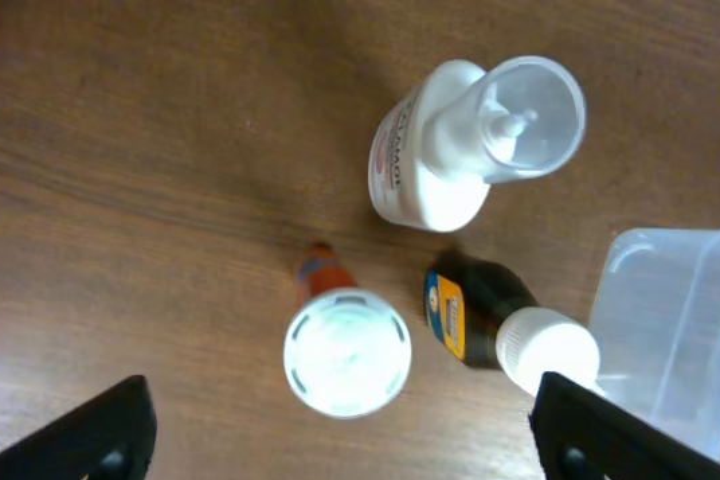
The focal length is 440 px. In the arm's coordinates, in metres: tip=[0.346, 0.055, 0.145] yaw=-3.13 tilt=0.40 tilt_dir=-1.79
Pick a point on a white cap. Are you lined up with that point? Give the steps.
White cap: pixel (348, 347)
Spot straight below the gripper: (336, 364)
Error right in the image ≈ 0.003 m
Error up in the image ≈ 0.004 m
Image right, in the arm's axes = (cos(yaw), sin(yaw)) = (cos(-3.13), sin(-3.13)) = (-1.000, -0.012)
Image up, in the arm's axes = (-sin(yaw), cos(yaw)) = (0.012, -1.000)
Move = error right × image right + error up × image up = 0.003 × (-1.000, -0.012) + 0.004 × (0.012, -1.000) = (-0.003, -0.004) m
Target = tip + move = (0.346, 0.055) + (-0.003, -0.004) = (0.343, 0.051) m
Distance to move = √((-0.003)² + (-0.004)²) = 0.005 m
Lined up (within 0.02 m)? 0.005 < 0.02, so yes
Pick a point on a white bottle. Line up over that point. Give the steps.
White bottle: pixel (485, 128)
Spot straight below the gripper: (336, 364)
Error right in the image ≈ 0.036 m
Error up in the image ≈ 0.061 m
Image right, in the arm's axes = (cos(yaw), sin(yaw)) = (cos(-3.13), sin(-3.13)) = (-1.000, -0.012)
Image up, in the arm's axes = (-sin(yaw), cos(yaw)) = (0.012, -1.000)
Move = error right × image right + error up × image up = 0.036 × (-1.000, -0.012) + 0.061 × (0.012, -1.000) = (-0.035, -0.061) m
Target = tip + move = (0.346, 0.055) + (-0.035, -0.061) = (0.311, -0.006) m
Distance to move = √((-0.035)² + (-0.061)²) = 0.070 m
Lined up to begin with (within 0.02 m)? 0.070 ≥ 0.02, so no
